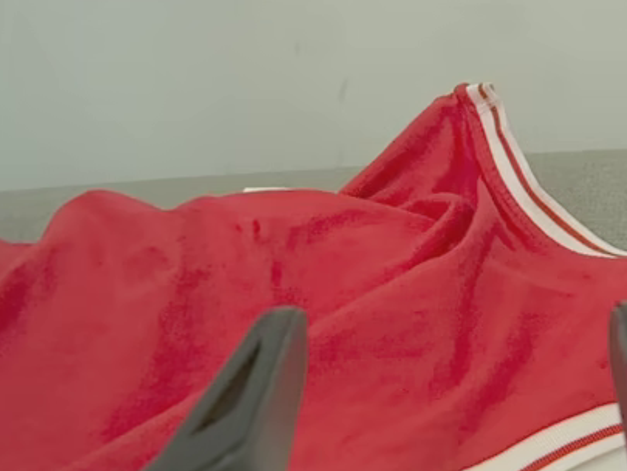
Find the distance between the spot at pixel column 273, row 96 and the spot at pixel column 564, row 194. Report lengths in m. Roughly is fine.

0.36

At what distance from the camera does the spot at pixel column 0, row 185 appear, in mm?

805

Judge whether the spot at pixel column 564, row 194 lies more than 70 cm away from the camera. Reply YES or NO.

NO

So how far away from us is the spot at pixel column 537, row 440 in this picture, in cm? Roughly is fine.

23

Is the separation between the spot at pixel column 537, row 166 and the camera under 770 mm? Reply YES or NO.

YES

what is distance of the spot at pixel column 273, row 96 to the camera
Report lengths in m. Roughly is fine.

0.70

